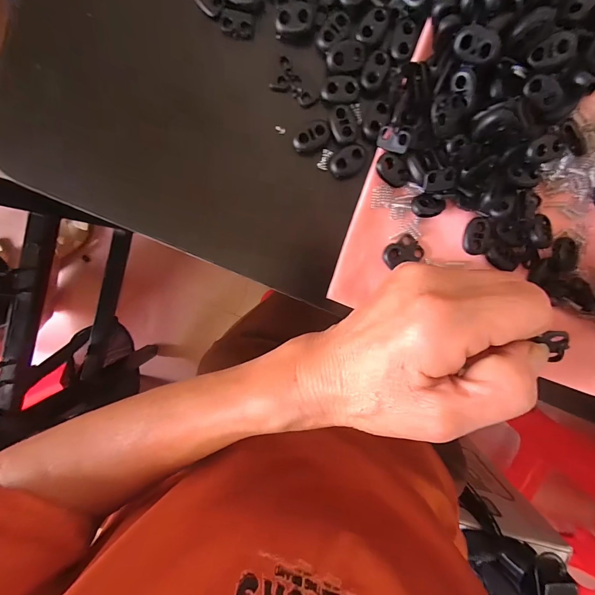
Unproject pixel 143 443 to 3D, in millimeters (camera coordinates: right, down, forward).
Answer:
(-87, 83, 183)

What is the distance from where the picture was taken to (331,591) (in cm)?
16.4

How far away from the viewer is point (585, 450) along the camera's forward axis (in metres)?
0.72

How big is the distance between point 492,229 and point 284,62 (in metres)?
0.15

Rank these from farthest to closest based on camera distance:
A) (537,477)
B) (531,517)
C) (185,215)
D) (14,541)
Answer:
(537,477), (531,517), (185,215), (14,541)

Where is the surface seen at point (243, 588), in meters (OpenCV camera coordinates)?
(-0.025, 0.139, 0.147)

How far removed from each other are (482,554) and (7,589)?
637 mm

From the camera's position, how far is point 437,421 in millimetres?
119

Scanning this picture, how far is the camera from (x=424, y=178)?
0.18m

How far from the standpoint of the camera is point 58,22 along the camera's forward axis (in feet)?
0.67

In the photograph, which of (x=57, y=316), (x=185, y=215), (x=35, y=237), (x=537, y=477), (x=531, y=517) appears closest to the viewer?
(x=185, y=215)

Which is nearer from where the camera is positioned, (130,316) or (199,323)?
(130,316)

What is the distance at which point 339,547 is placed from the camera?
0.609ft

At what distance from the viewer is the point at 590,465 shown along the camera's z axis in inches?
27.58

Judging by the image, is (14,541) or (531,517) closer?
(14,541)

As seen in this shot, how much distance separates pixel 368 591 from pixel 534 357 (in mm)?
159

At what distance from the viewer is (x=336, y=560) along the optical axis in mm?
179

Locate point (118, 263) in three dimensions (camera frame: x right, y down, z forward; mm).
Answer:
(-350, -63, 659)

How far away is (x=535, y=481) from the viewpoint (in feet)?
2.64

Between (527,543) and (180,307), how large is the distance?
101.1cm

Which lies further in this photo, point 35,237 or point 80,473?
point 35,237

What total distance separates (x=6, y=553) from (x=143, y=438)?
7.2 centimetres

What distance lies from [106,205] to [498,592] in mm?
747
